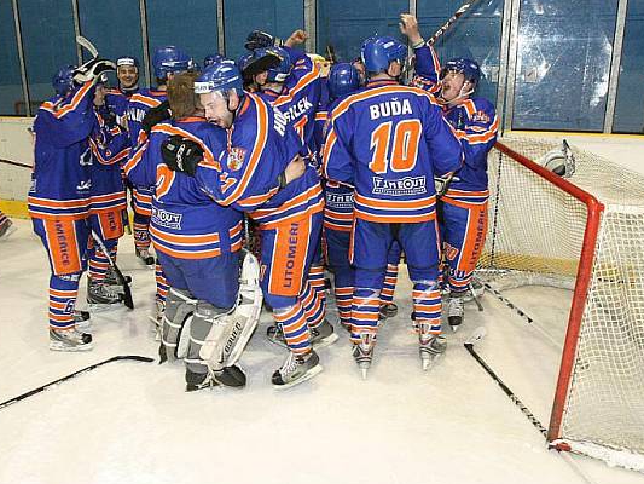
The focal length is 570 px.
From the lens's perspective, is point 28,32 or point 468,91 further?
point 28,32

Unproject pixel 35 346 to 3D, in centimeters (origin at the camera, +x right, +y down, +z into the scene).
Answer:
(-157, 57, 303)

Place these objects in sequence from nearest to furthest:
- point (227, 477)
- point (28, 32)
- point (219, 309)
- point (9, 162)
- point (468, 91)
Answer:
point (227, 477) → point (219, 309) → point (468, 91) → point (9, 162) → point (28, 32)

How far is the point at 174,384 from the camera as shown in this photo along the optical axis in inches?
105

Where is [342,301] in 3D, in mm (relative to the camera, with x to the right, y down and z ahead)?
(112, 337, 3235)

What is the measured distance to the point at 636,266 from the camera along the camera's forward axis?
2.29 metres

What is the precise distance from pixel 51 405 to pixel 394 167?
1.85 m

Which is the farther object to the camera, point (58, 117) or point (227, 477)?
point (58, 117)

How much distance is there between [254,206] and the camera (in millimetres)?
2231

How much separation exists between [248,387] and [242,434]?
1.20 feet

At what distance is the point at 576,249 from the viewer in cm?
352

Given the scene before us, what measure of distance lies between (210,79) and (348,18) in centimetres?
374

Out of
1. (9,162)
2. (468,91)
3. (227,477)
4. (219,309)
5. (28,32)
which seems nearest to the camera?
(227,477)

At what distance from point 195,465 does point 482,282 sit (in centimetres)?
233

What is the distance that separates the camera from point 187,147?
6.74 feet

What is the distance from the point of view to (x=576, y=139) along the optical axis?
12.4 feet

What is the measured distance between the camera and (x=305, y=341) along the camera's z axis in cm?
264

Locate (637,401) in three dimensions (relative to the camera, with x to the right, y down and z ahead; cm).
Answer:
(132, 66, 248)

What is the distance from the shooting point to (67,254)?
112 inches

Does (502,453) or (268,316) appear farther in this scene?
(268,316)

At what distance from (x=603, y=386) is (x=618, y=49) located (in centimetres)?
250

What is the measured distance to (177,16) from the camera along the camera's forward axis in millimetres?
6229

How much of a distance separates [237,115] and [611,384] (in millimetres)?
1987
